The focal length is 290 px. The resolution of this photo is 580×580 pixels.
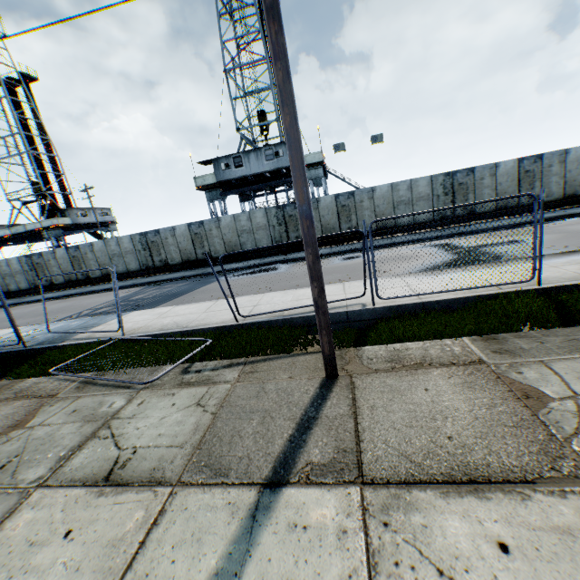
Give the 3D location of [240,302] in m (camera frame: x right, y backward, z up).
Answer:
(-1.76, -10.35, -0.44)

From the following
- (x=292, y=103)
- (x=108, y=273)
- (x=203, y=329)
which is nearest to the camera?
(x=292, y=103)

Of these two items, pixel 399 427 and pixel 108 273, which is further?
pixel 108 273

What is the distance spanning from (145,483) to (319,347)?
3.87 metres

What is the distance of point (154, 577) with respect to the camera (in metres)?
2.41

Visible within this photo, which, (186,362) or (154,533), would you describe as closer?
(154,533)

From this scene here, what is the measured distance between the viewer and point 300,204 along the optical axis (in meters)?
4.02

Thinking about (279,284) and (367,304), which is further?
(279,284)

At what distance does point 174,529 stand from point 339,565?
1581 mm

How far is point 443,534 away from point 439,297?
229 inches

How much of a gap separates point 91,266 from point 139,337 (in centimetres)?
1986

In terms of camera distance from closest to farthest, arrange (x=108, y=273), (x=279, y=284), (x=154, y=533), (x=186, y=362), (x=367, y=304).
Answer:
1. (x=154, y=533)
2. (x=186, y=362)
3. (x=367, y=304)
4. (x=279, y=284)
5. (x=108, y=273)

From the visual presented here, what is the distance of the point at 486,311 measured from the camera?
20.1 ft

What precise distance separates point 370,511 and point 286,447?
118cm

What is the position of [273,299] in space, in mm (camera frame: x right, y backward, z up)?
(-573, -9914, -325)

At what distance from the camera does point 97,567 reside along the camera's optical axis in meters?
2.56

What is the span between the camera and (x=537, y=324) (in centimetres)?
535

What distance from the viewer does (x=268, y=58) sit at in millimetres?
24359

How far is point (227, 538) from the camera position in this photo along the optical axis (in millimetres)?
2600

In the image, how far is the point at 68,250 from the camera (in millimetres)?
23844

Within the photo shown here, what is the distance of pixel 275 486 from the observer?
3.02 metres

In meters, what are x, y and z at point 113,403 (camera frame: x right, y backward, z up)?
(-3.17, -5.21, -2.04)

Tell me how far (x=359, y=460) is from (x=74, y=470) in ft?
11.9
